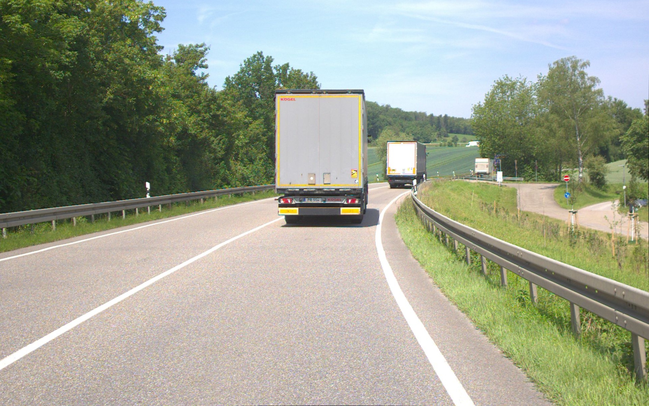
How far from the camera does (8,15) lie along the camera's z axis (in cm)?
3716

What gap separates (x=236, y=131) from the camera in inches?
2950

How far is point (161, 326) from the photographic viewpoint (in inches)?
461

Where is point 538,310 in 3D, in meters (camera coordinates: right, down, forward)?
(2.14, 1.09, 11.45)

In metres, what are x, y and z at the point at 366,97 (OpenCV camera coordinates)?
(1.23, -2.81, 32.23)

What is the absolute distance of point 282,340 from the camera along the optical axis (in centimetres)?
1082

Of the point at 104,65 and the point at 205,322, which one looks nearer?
the point at 205,322

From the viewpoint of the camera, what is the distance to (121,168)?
4691 cm

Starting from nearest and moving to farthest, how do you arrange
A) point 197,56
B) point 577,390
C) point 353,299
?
point 577,390 < point 353,299 < point 197,56

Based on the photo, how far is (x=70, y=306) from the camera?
44.6 ft

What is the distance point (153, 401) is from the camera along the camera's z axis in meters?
7.88

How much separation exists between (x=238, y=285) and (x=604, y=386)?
8853 mm

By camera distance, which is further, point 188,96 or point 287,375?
point 188,96

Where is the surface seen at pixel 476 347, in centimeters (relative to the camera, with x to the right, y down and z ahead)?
(137, 132, 1035)

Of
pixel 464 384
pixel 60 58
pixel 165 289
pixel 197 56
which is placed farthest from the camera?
pixel 197 56

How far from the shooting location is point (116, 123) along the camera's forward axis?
1813 inches

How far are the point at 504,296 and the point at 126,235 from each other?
16.9 meters

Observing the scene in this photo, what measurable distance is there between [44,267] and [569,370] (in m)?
12.3

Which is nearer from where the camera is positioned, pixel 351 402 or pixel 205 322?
pixel 351 402

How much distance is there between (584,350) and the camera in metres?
9.00

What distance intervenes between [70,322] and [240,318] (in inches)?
69.9

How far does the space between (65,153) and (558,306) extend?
101 feet

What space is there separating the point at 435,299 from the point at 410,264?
542 cm
